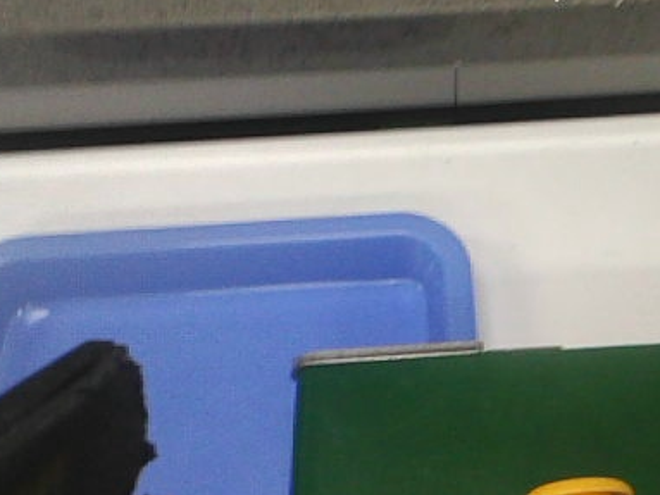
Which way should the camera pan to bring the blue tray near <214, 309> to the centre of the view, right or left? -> Left.
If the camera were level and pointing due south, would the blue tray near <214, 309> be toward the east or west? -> East.
